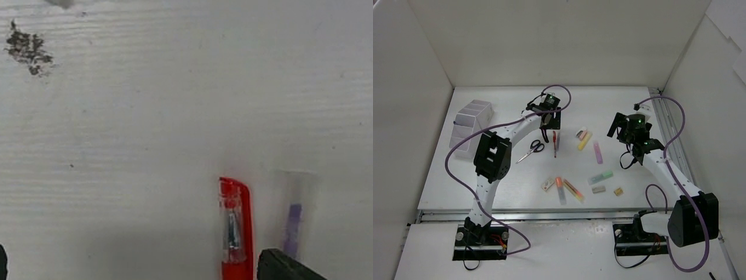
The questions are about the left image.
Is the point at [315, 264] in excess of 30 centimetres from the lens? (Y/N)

N

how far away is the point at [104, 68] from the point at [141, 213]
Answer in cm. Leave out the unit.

6.1

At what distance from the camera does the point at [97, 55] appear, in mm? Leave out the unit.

190

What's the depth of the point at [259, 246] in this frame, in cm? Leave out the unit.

20.0

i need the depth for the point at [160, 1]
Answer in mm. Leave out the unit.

189

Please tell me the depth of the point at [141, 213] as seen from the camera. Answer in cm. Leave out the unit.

19.7

